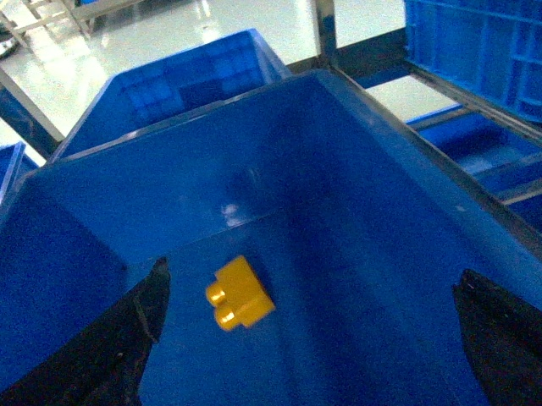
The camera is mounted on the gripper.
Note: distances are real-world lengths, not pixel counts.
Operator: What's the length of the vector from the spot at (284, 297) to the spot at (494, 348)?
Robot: 29.9 centimeters
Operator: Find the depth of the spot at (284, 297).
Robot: 37.3 centimeters
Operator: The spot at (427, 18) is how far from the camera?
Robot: 67.1 centimeters
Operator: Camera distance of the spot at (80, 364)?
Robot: 6.6 centimeters
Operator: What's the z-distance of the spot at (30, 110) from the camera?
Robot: 72.1 centimeters
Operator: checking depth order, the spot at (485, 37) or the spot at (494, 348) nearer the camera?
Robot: the spot at (494, 348)
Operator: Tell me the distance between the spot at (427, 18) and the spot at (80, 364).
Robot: 80.4 centimeters
